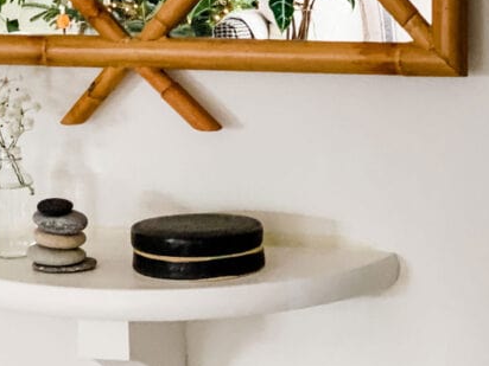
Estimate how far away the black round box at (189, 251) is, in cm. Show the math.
Edge pixels: (131, 249), (263, 241)
True size ≈ 13.5 cm
Size in the image = √((263 - 131)² + (249 - 241)²) = 132 px
Focal length ≈ 1440 px
Distance = focal length × true size / size in the image = 1440 × 13.5 / 132 = 147.3 cm
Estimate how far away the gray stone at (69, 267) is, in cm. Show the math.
Edge pixels: (33, 270), (96, 263)
True size ≈ 6.7 cm
Size in the image = √((96 - 33)² + (270 - 263)²) = 63 px
Distance = focal length × true size / size in the image = 1440 × 6.7 / 63 = 153.1 cm
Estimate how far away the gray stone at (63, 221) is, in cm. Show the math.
Edge pixels: (33, 224), (87, 221)
True size ≈ 5.8 cm
Size in the image = √((87 - 33)² + (224 - 221)²) = 54 px
Distance = focal length × true size / size in the image = 1440 × 5.8 / 54 = 154.7 cm
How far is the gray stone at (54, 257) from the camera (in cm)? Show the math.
Edge pixels: (28, 254), (88, 259)
True size ≈ 6.4 cm
Size in the image = √((88 - 28)² + (259 - 254)²) = 60 px
Distance = focal length × true size / size in the image = 1440 × 6.4 / 60 = 153.6 cm
